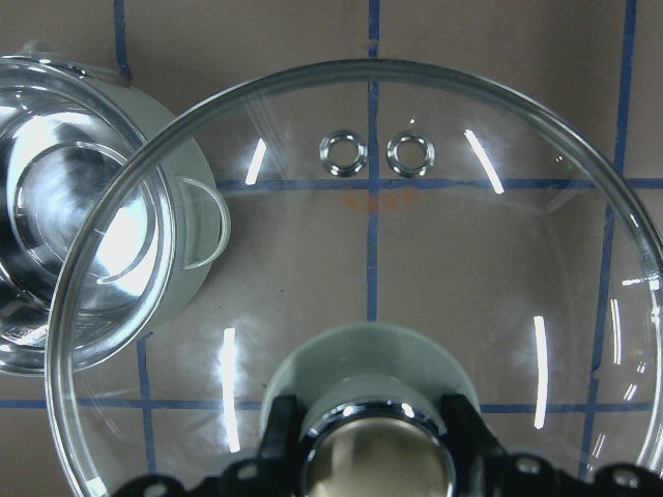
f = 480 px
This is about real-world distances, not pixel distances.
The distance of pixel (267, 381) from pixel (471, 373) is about two hundred fifteen millimetres.
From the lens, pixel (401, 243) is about four hundred eighty millimetres away.
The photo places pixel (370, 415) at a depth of one hundred twenty-eight millimetres.
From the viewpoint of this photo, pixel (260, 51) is four hundred fifty-four millimetres away.
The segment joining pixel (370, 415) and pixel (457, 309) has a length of three hundred seventy-nine millimetres.
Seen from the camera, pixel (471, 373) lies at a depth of five hundred one millimetres.
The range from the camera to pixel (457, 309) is four hundred eighty-nine millimetres.
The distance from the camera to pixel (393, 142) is four hundred sixty millimetres.
